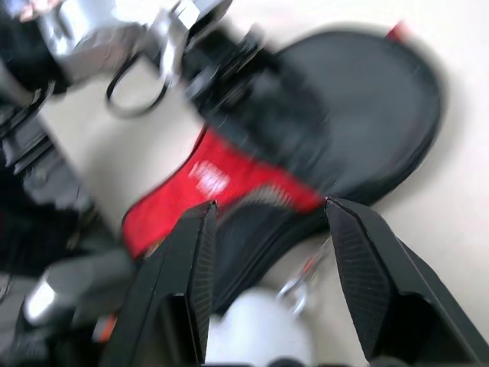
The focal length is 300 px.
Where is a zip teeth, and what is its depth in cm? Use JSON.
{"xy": [272, 195], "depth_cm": 22.5}
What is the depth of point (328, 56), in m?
0.272
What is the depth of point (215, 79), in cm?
23.2
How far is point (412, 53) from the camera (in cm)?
24.6
